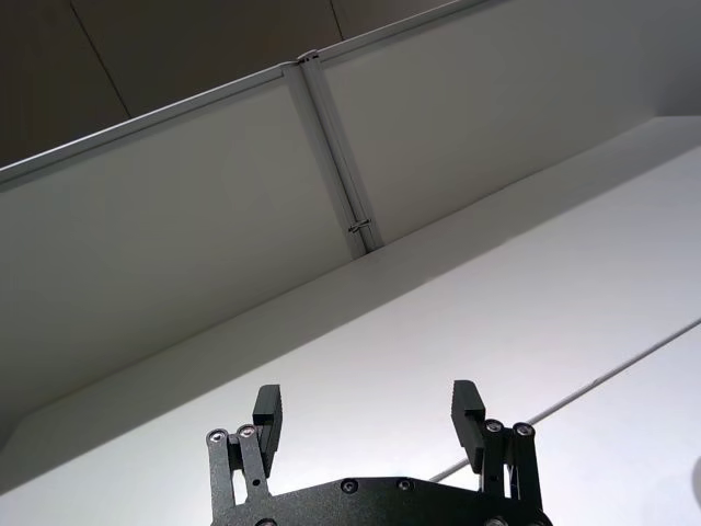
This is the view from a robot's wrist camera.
Q1. Check: the surface at (561, 505) nearer than 0.4 m to camera?
A1. Yes.

Q2. Check: the surface at (555, 381) nearer than 0.21 m to camera?
A2. No.

Q3. Check: the surface at (332, 210) nearer than 0.3 m to camera?
A3. No.

Q4. Check: the surface at (336, 470) nearer than 0.15 m to camera?
A4. No.

Q5. Check: the surface at (507, 358) nearer than 1 m to camera?
A5. Yes.

Q6. Check: the surface at (605, 48) nearer than 1 m to camera?
A6. Yes.

Q7. What's the depth of the surface at (581, 80) in this frame? Reply in plain English.
A7. The distance from the camera to the surface at (581, 80) is 0.762 m.

Q8. distance the surface at (332, 210) and the surface at (605, 48)
Reply in plain English.
A8. Straight-line distance, the surface at (332, 210) to the surface at (605, 48): 0.568 m.

